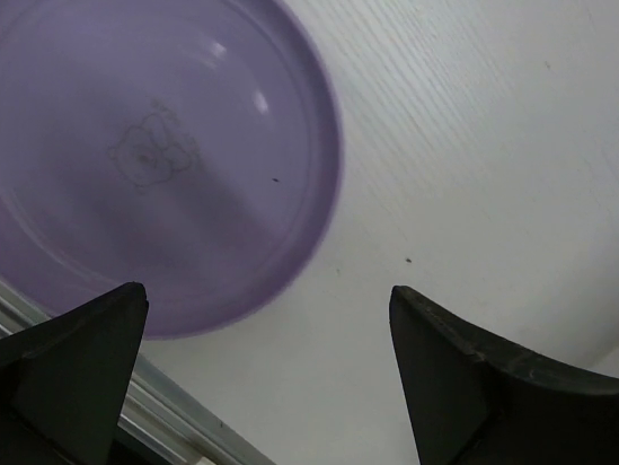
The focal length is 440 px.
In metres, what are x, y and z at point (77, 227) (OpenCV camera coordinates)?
(-0.130, -0.003, 0.239)

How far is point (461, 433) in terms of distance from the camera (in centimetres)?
9.0

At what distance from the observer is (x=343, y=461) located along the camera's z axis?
0.33 meters

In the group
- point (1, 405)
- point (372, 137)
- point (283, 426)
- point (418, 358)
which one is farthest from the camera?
point (283, 426)

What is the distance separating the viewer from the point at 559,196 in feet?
0.91

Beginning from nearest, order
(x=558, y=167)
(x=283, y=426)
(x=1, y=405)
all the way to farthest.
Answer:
(x=1, y=405) < (x=558, y=167) < (x=283, y=426)

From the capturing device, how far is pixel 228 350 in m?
0.28

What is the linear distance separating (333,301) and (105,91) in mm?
176

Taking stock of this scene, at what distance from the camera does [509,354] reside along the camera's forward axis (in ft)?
0.29

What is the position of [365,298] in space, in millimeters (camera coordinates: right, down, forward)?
(36, 42, 284)

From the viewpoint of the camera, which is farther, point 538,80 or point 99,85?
point 538,80

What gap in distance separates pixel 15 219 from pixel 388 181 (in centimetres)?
20.8

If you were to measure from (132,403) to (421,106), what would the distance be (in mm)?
267

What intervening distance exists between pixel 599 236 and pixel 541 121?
0.295 ft

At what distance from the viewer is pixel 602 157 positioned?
27.1cm

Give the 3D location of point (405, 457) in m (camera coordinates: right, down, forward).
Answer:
(0.074, 0.174, 0.340)

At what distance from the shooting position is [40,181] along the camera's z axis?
8.99 inches

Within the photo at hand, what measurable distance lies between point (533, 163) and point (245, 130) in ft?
0.55

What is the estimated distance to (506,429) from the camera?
72 mm

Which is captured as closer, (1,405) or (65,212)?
(1,405)

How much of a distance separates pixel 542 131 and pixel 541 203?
0.144 feet

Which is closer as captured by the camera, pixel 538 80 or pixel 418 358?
pixel 418 358

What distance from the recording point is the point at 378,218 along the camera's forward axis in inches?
10.46
